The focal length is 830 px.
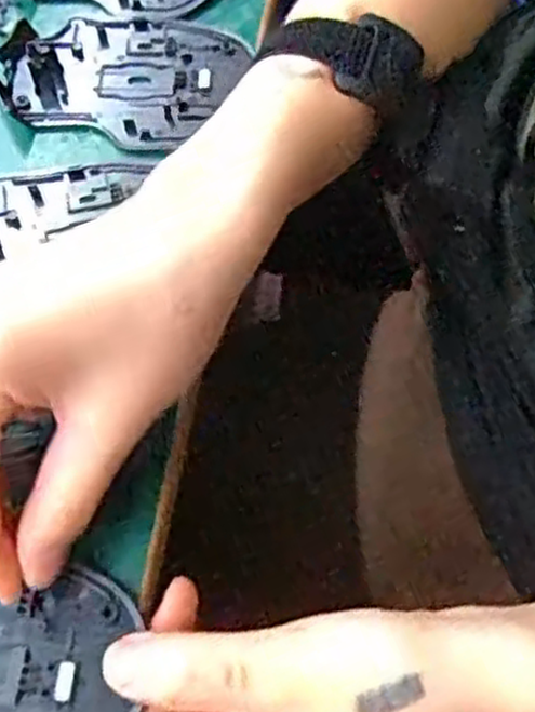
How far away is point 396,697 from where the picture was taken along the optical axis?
259 mm

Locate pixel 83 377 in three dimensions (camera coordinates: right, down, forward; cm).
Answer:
(-5.2, 0.5, 23.5)

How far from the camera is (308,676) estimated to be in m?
0.26

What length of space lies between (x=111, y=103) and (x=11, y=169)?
5.3 centimetres

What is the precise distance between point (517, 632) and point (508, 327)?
181 mm

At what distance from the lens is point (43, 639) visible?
280 mm

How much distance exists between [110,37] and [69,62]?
0.02 meters

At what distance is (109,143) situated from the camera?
1.156ft

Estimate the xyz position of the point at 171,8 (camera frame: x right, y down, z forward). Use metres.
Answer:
(-0.047, -0.169, 0.382)

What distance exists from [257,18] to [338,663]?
27.8 centimetres

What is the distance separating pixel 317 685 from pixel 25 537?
95 millimetres

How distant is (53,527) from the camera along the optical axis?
0.25m

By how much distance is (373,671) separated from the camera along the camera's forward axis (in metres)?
0.26

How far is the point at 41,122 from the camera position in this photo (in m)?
0.36

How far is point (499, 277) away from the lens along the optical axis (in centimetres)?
42.7

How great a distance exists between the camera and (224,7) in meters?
0.38

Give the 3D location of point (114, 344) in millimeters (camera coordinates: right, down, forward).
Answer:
(-43, -4, 236)
